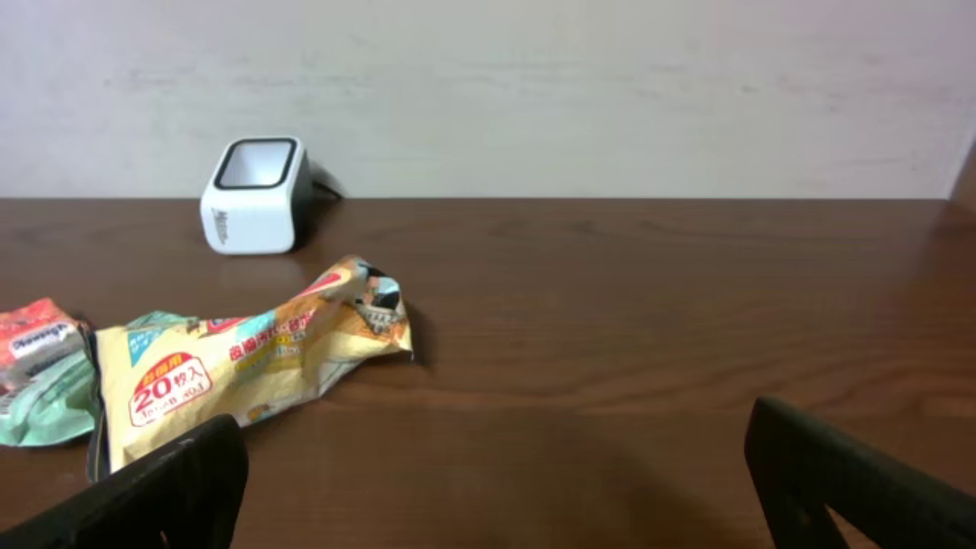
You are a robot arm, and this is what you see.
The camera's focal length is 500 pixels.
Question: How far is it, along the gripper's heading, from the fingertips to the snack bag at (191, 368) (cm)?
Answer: 13.8 centimetres from the fingertips.

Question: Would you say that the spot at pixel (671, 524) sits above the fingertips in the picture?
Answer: No.

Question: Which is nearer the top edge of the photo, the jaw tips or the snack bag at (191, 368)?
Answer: The snack bag at (191, 368) is closer to the top edge than the jaw tips.

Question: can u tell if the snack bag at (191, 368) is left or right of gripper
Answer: left

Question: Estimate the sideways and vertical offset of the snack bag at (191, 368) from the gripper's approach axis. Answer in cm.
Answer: Shift 15.2 centimetres left and 8.0 centimetres down.

